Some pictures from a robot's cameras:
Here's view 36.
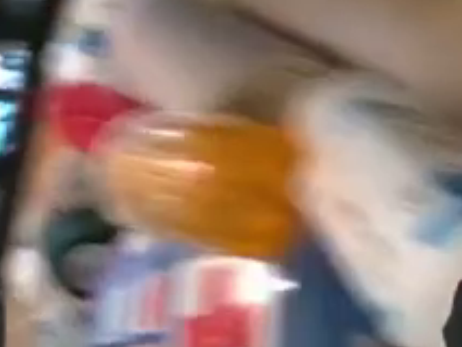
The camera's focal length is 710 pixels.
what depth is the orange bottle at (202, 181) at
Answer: 21.1cm
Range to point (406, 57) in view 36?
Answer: 24.6cm
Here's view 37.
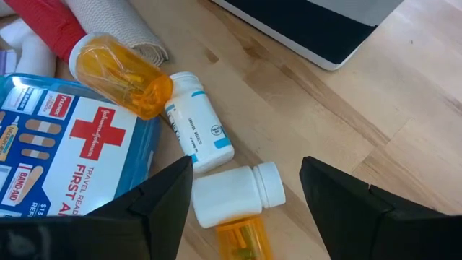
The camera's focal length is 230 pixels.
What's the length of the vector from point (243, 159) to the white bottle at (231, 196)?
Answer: 5.0cm
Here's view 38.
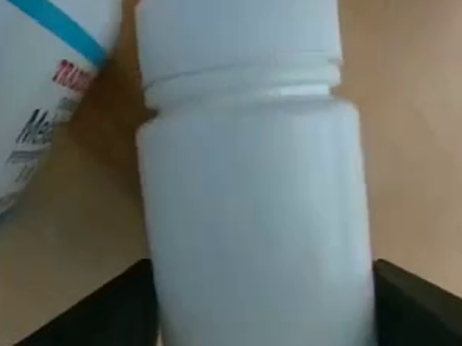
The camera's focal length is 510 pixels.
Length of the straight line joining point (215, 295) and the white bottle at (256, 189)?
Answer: 1.9cm
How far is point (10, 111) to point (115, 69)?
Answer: 4.5cm
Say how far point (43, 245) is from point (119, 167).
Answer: 2.5cm
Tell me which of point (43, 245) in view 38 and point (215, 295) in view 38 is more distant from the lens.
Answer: point (43, 245) in view 38
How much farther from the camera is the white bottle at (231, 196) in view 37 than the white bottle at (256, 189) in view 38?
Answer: 10.2cm
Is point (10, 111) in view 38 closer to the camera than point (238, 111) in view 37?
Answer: yes
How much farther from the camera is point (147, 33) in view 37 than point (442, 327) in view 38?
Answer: 15.5cm
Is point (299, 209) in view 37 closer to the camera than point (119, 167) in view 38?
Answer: no
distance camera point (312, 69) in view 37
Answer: 24.5cm
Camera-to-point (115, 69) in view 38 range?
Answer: 11.3cm
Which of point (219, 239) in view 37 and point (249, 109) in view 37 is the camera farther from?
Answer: point (249, 109) in view 37
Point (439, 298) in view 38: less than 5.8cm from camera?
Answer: no
